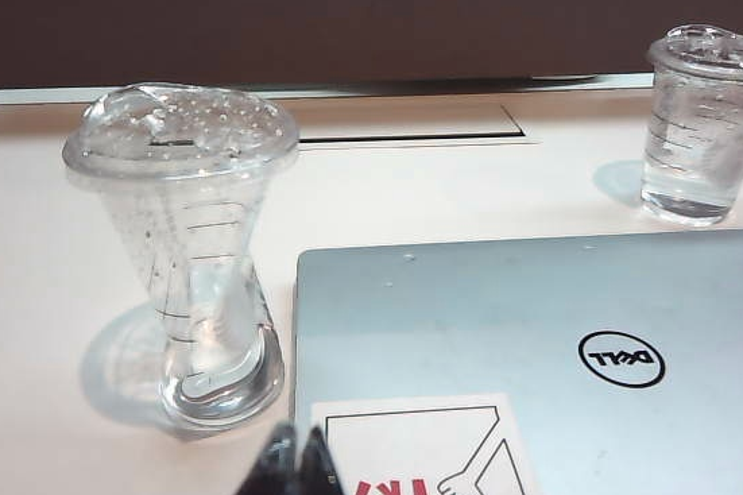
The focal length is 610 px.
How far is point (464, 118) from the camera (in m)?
0.668
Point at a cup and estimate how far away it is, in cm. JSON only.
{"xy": [716, 96], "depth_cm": 41.3}
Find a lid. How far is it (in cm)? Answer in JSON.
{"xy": [147, 132], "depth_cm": 23.6}
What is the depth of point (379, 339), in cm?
32.5
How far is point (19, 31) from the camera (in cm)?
66.7
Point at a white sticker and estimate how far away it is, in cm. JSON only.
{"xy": [437, 460], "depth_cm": 25.9}
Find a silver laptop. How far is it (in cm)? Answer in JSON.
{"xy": [633, 345], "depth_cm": 31.9}
